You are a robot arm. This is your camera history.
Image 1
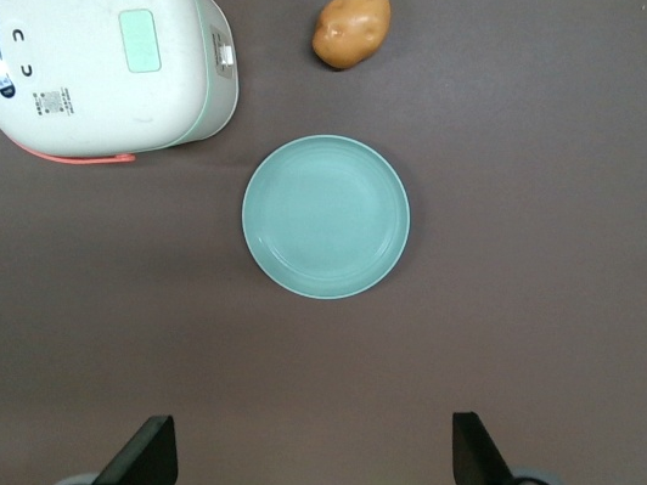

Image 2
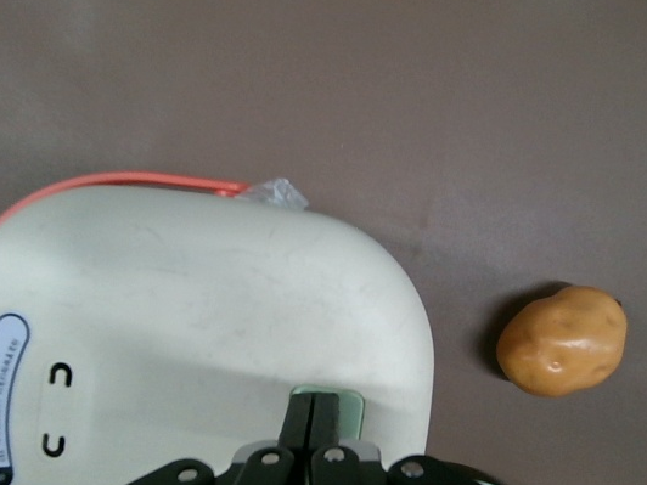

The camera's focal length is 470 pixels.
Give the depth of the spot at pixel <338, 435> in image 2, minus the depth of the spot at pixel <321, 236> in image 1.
-45 centimeters
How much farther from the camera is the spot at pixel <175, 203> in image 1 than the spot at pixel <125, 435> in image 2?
42 centimeters
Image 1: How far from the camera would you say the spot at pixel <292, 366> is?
roughly 63 centimeters
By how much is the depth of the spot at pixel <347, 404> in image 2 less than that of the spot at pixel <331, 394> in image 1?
47 centimeters
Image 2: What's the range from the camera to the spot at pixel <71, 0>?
roughly 35 centimeters
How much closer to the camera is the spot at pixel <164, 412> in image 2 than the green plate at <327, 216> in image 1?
40 centimeters
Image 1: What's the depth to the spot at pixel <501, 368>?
roughly 61 centimeters
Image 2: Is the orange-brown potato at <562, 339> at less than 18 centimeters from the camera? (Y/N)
N
